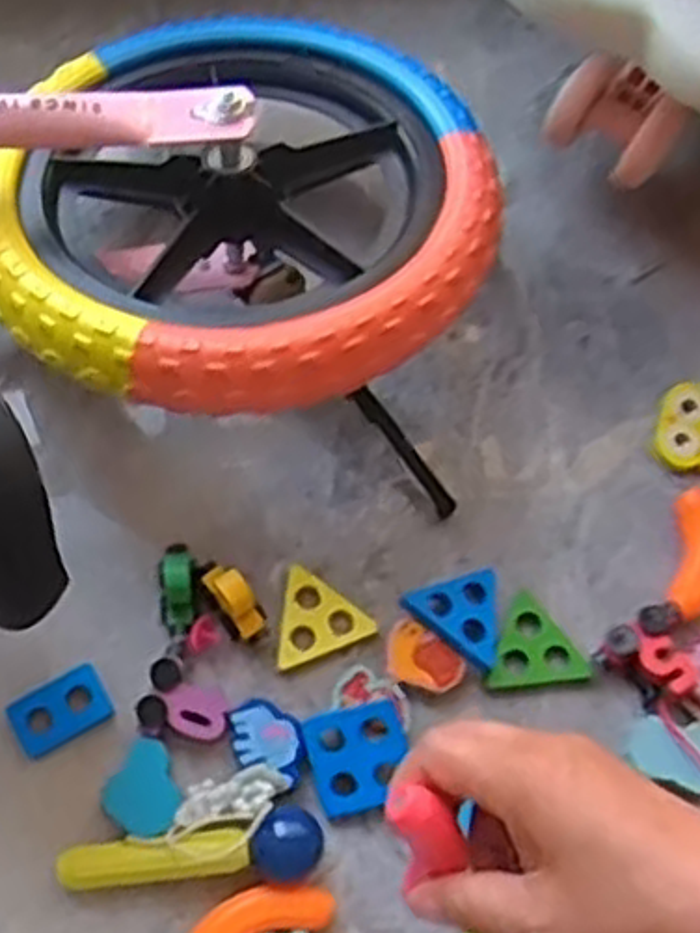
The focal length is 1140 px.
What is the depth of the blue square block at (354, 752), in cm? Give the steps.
Opposite edges: (346, 707), (374, 811)
Real span: about 5.1 cm
Apparent span = sqrt((374 - 346)^2 + (811 - 707)^2) = 108 px
Distance = focal length * real span / apparent span = 1140 * 5.1 / 108 = 53.8 cm
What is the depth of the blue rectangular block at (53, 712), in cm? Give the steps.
Opposite edges: (14, 737), (104, 686)
Real span: about 5.0 cm
Apparent span = sqrt((104 - 14)^2 + (737 - 686)^2) = 103 px
Distance = focal length * real span / apparent span = 1140 * 5.0 / 103 = 55.3 cm
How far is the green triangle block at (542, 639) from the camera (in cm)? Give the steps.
Opposite edges: (485, 675), (594, 675)
Real span: about 5.3 cm
Apparent span = 594 - 485 = 109 px
Distance = focal length * real span / apparent span = 1140 * 5.3 / 109 = 55.4 cm
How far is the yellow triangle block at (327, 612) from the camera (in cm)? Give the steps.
Opposite edges: (297, 565), (297, 670)
Real span: about 5.2 cm
Apparent span = 670 - 565 = 105 px
Distance = focal length * real span / apparent span = 1140 * 5.2 / 105 = 56.5 cm
